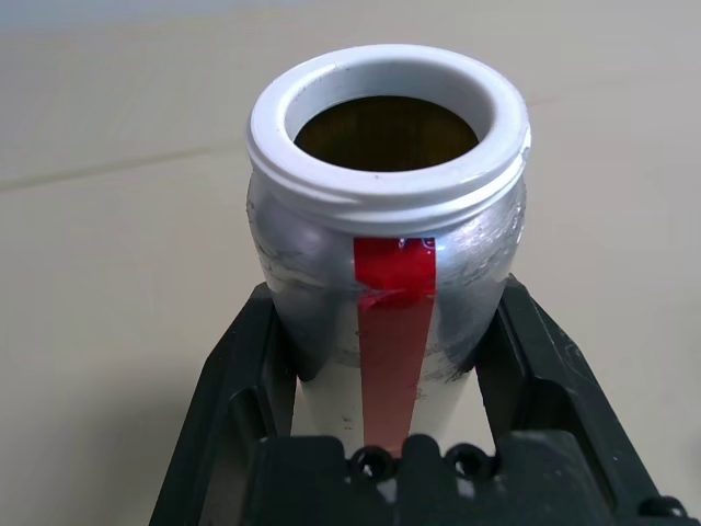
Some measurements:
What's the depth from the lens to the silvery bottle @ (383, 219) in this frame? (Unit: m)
About 0.063 m.
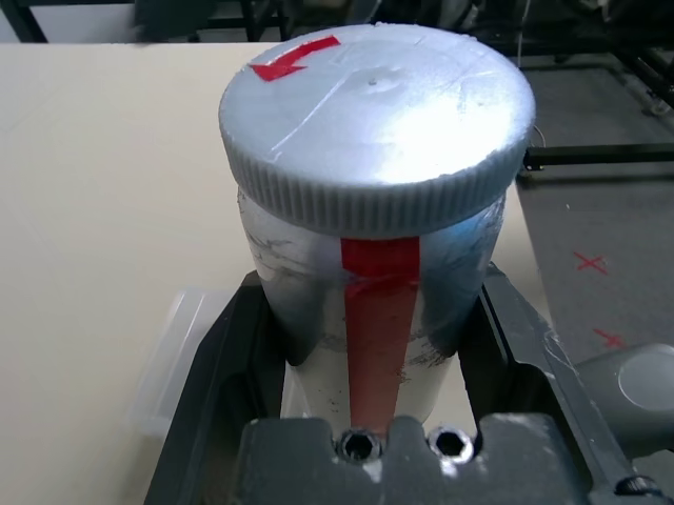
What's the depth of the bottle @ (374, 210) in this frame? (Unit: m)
About 0.059 m.
